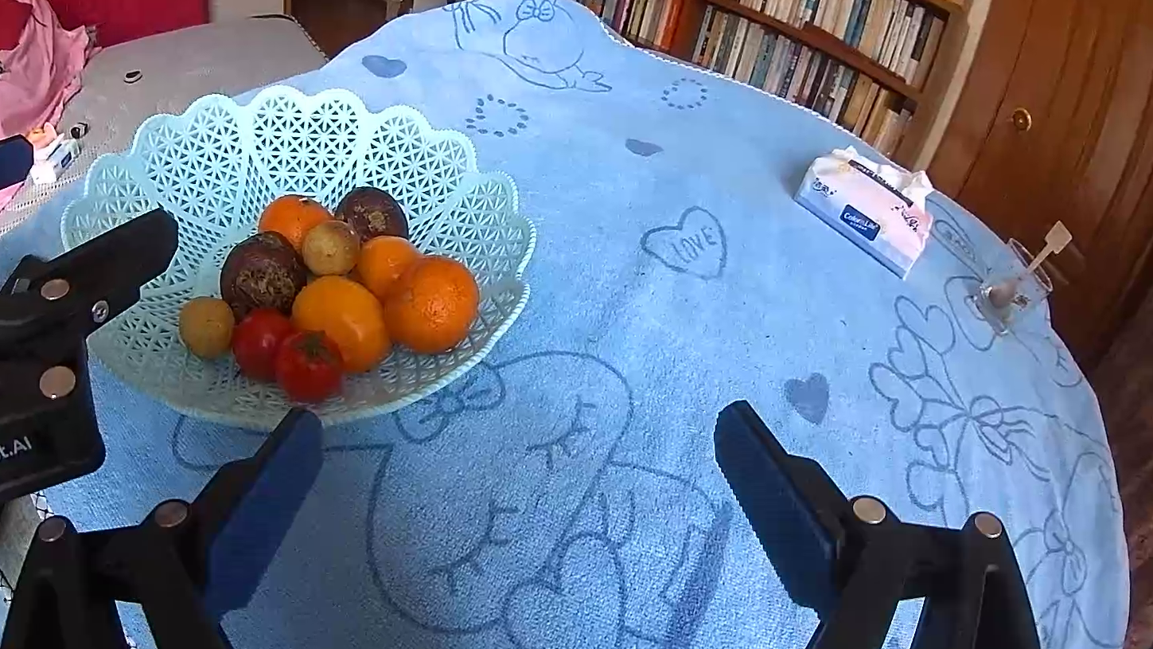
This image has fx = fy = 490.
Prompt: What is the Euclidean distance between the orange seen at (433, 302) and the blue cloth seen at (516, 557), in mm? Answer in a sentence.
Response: That's roughly 98 millimetres.

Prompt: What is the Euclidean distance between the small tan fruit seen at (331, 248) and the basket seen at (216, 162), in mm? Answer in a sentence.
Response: That's roughly 113 millimetres.

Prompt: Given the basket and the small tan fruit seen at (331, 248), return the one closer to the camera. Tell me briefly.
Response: Should be the small tan fruit.

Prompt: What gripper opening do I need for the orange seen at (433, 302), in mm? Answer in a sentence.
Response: I'd estimate 34 millimetres.

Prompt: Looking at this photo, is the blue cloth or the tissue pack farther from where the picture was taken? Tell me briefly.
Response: Probably the tissue pack.

